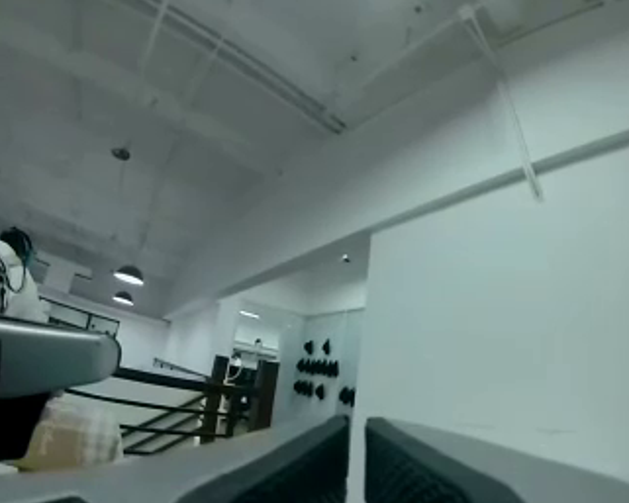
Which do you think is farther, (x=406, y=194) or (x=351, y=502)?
(x=406, y=194)

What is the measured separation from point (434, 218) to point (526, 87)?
0.917 metres

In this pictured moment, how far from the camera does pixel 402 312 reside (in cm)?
147.6

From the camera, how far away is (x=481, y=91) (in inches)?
59.97

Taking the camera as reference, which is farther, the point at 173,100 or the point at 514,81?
the point at 173,100

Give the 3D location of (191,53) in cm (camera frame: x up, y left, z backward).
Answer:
(191.1, 123.9, -255.4)

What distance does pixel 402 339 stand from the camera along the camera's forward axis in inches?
55.36

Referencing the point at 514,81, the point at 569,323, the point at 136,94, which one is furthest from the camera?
the point at 136,94

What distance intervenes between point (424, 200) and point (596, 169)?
0.890 m

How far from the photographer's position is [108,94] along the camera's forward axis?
10.238 feet

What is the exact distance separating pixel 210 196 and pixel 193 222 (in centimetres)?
105.9

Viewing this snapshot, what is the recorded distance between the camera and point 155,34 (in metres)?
2.283

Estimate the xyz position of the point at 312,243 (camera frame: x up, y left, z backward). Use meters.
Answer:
(0.066, 0.018, -2.444)

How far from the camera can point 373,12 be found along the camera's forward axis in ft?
6.020

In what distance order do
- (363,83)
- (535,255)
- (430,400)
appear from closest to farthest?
1. (535,255)
2. (430,400)
3. (363,83)

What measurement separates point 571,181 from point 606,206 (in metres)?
0.202

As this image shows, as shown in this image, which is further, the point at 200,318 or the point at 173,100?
the point at 200,318

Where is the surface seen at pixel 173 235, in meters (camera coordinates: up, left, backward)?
(0.360, 3.057, -6.229)

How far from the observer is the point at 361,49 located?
2.135 metres

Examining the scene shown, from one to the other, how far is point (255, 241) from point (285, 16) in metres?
2.388

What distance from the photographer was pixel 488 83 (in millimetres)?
1491

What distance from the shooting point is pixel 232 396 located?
2.332 metres

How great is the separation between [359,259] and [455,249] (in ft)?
11.830
